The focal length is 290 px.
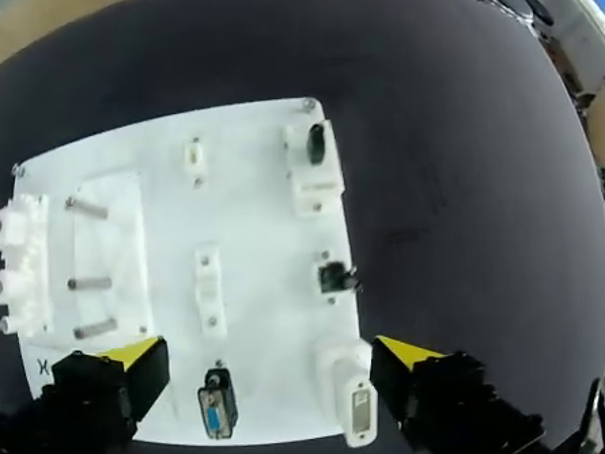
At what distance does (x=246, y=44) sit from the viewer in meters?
0.220

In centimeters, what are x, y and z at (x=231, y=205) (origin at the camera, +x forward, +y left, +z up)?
(18.8, 4.7, 1.4)

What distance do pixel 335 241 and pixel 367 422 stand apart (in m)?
0.114

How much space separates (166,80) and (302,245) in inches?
7.22

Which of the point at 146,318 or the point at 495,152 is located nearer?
the point at 146,318

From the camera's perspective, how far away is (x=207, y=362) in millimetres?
170

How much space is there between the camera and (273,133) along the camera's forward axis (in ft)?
0.652

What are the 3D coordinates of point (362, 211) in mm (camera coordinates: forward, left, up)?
(204, -43, 11)

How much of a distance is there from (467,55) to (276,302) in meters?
0.331

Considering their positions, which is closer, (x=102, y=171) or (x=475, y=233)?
(x=102, y=171)

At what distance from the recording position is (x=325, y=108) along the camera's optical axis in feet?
0.704

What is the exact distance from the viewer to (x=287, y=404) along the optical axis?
17.1cm

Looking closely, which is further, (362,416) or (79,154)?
(79,154)

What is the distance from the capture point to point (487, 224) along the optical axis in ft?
0.703

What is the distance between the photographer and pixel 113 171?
0.602 ft

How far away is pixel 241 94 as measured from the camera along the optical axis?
21.0cm

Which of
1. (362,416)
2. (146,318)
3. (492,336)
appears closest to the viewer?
(362,416)

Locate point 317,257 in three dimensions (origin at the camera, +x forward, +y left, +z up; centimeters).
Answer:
(18.7, -1.0, -2.0)

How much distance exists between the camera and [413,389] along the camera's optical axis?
0.228 feet

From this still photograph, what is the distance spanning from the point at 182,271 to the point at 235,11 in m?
0.255

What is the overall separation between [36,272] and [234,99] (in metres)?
0.219

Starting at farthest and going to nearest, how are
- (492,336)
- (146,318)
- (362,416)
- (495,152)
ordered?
1. (495,152)
2. (492,336)
3. (146,318)
4. (362,416)

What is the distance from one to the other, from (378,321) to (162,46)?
1.004 ft
